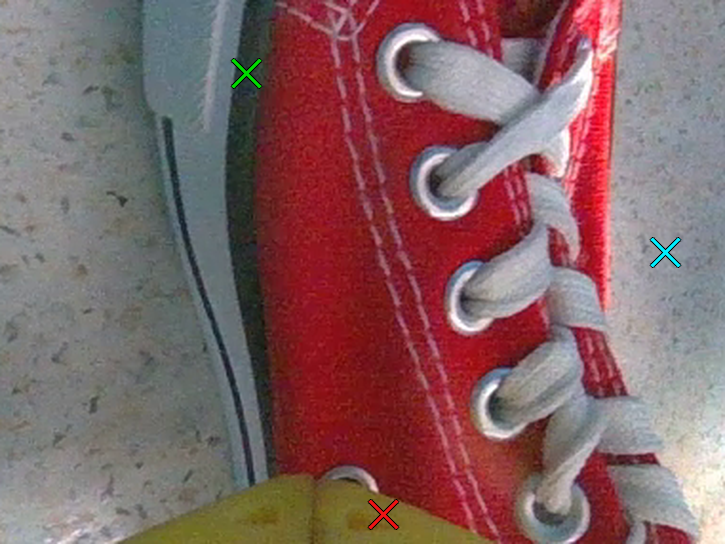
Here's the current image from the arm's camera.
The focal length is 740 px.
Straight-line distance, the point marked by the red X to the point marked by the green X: 0.054 meters.
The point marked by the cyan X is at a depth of 0.227 meters.
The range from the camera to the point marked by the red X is 0.081 meters.
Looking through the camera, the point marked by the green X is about 0.090 meters away.
